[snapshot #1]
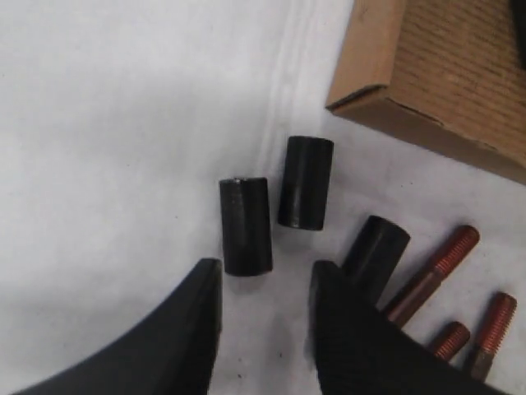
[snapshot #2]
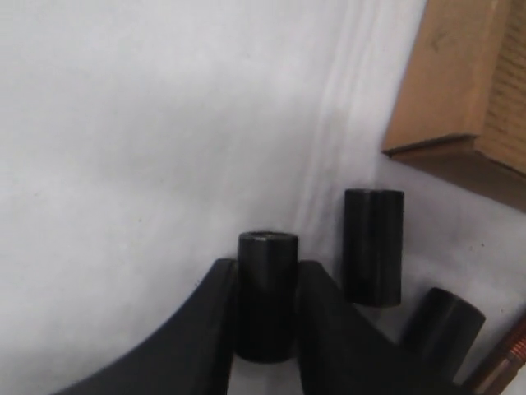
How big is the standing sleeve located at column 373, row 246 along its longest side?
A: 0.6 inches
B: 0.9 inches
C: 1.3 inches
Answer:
C
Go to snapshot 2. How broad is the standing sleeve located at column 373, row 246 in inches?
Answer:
0.7 inches
